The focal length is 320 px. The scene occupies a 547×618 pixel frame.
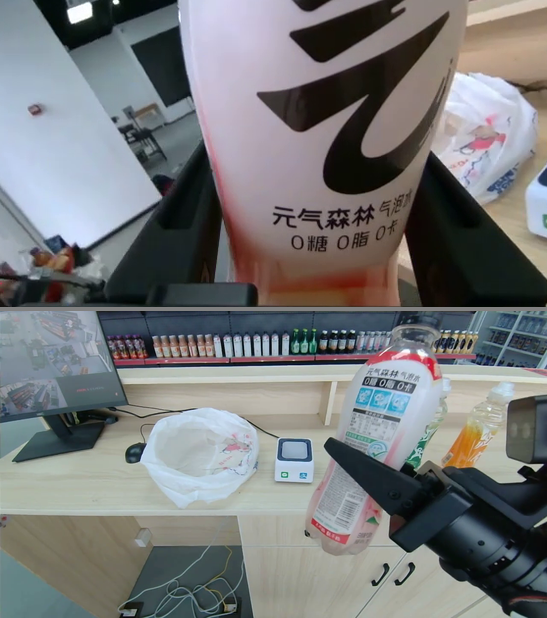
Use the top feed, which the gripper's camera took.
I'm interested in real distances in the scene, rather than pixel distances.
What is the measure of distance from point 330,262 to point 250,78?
0.05 m

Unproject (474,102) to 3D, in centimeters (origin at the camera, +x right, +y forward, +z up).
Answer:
(33.4, 52.1, 8.5)

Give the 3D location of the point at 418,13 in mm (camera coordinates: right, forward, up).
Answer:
(26, 56, 25)

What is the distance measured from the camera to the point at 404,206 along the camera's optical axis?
82 millimetres

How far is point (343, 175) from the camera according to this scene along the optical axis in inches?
2.74

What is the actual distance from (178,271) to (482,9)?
70.8 centimetres

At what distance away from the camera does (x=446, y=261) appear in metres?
0.08

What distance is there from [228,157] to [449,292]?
6.0 centimetres

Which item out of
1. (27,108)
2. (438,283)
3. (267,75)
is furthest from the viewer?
(27,108)

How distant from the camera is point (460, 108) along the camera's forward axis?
54.5 centimetres

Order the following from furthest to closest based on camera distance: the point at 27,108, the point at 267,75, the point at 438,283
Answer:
the point at 27,108 → the point at 438,283 → the point at 267,75

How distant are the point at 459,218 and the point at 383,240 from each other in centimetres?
2.2

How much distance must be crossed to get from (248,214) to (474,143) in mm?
556

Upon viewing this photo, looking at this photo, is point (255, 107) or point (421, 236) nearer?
point (255, 107)

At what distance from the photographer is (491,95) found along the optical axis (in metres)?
0.49

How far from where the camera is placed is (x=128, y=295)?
0.07 metres

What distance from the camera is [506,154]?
398 millimetres

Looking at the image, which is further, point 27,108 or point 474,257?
point 27,108

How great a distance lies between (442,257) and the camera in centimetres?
7.8

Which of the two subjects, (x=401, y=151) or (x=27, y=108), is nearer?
(x=401, y=151)

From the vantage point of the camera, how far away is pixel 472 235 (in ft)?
0.25

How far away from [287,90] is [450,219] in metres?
0.06

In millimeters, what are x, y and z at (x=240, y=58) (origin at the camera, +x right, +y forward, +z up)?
(-6, 59, 17)
